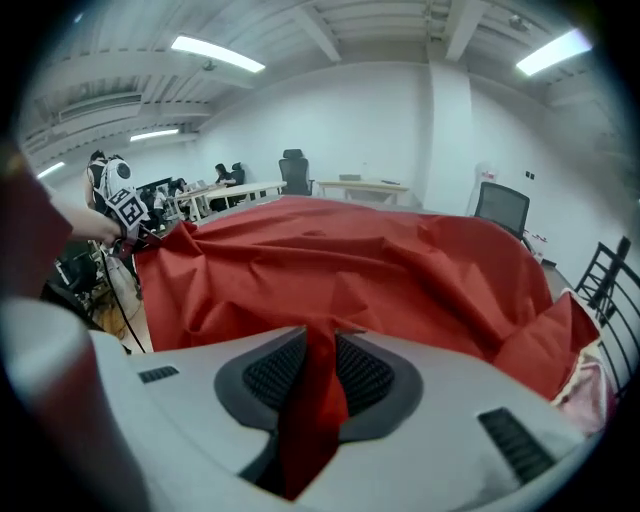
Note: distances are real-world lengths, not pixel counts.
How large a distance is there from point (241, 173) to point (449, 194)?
4.017 m

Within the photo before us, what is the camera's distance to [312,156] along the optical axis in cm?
237.3

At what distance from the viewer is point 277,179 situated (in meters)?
2.883

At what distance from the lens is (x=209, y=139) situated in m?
2.910

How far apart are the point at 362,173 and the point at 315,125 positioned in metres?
1.292

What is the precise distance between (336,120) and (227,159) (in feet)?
9.284

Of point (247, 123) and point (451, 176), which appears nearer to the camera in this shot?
point (451, 176)

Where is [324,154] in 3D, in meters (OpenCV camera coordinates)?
(0.067, -1.668, 2.284)

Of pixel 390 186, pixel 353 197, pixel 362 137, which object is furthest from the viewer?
pixel 353 197

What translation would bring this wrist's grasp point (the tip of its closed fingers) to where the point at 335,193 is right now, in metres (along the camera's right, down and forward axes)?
(0.272, -1.114, 2.462)

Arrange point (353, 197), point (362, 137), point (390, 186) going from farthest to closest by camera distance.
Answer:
point (353, 197) → point (362, 137) → point (390, 186)

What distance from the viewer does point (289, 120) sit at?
83.83 inches

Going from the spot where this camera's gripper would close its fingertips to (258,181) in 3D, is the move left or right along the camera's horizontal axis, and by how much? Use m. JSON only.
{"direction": "left", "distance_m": 1.392}

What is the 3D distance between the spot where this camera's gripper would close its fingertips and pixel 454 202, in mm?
2640

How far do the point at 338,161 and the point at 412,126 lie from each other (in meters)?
1.255

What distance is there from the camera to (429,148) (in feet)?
5.065

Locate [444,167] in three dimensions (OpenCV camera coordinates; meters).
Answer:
(1.656, -1.147, 1.516)

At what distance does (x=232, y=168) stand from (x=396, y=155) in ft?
11.347

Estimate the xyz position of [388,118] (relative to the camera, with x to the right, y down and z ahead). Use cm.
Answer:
(97.2, -192.9, 162.0)

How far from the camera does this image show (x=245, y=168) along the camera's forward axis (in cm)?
302.2

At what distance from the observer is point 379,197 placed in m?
2.313

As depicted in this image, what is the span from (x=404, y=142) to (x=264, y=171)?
8.787 ft

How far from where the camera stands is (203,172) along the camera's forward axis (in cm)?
362.3

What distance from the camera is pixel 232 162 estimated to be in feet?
10.015

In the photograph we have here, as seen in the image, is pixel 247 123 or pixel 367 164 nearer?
pixel 367 164
